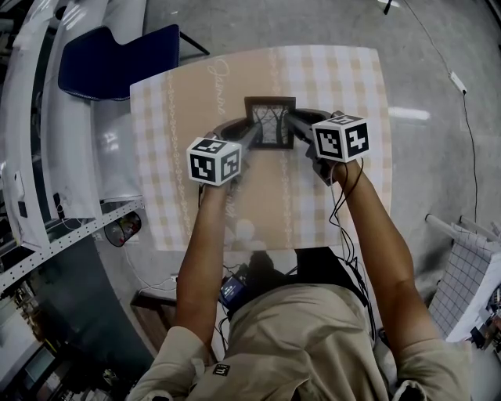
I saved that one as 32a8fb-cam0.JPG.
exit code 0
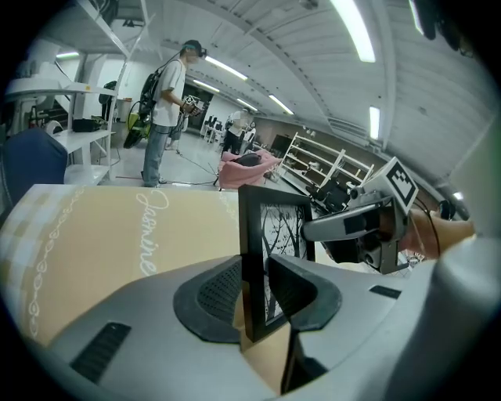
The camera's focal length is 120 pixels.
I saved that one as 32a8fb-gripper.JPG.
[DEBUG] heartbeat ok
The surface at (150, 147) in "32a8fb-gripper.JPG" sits 94 centimetres from the camera.
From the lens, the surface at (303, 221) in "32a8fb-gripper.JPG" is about 15 centimetres away.
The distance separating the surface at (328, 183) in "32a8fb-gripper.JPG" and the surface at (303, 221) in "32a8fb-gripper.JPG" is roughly 383 centimetres.
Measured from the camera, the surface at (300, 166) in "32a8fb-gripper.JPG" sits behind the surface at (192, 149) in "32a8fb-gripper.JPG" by 100 centimetres.
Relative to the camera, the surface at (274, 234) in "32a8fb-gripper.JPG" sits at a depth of 12 centimetres.
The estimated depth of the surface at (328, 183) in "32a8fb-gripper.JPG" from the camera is 324 centimetres.
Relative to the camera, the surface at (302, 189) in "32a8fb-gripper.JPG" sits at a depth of 413 centimetres.
